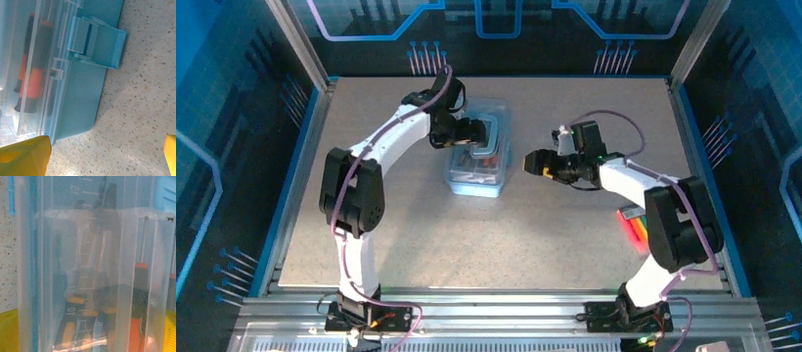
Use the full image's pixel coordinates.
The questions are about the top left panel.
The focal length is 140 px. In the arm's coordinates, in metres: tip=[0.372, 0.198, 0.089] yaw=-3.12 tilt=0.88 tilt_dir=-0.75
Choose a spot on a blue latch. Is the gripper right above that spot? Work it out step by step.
Blue latch: at (97, 41)
Spot straight below the gripper: (155, 127)
Error right in the image ≈ -0.043 m
Error up in the image ≈ 0.093 m
Image right, in the arm's axes = (cos(yaw), sin(yaw)) = (cos(-3.12), sin(-3.12)) = (-1.000, -0.022)
Image up, in the arm's axes = (-sin(yaw), cos(yaw)) = (0.022, -1.000)
Move = error right × image right + error up × image up = -0.043 × (-1.000, -0.022) + 0.093 × (0.022, -1.000) = (0.045, -0.092) m
New position = tip + move = (0.372, 0.198) + (0.045, -0.092) = (0.417, 0.106) m
Distance to move = √(0.045² + (-0.092)²) = 0.102 m
Lined up (within 0.02 m)? 0.102 ≥ 0.02, so no
